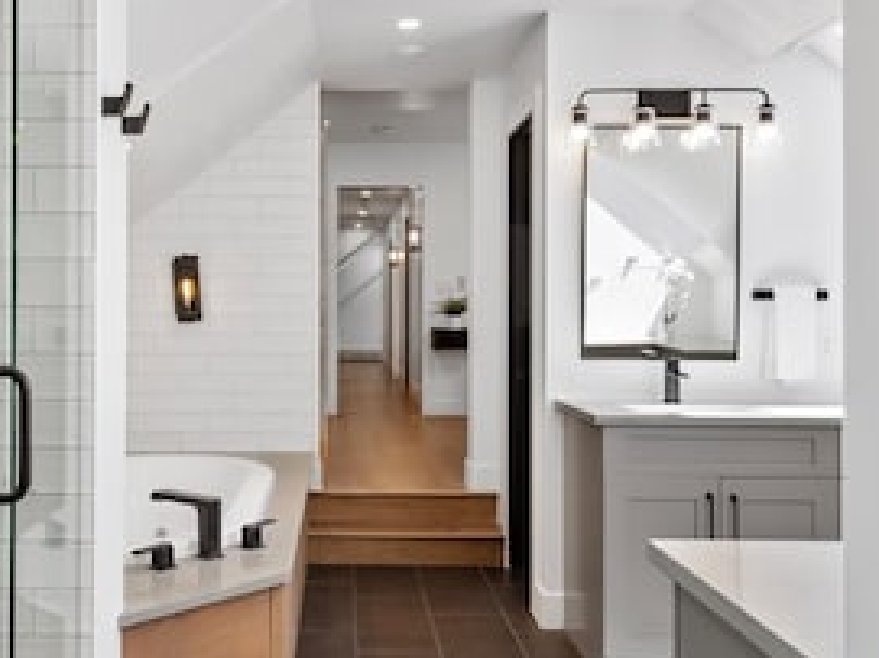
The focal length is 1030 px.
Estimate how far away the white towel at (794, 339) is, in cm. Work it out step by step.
Edges: (803, 283), (791, 382)
True size ≈ 40.2 cm
Apparent size = sqrt((803 - 791)^2 + (382 - 283)^2) = 100 px
Distance = focal length * true size / apparent size = 1030 * 40.2 / 100 = 414.1 cm
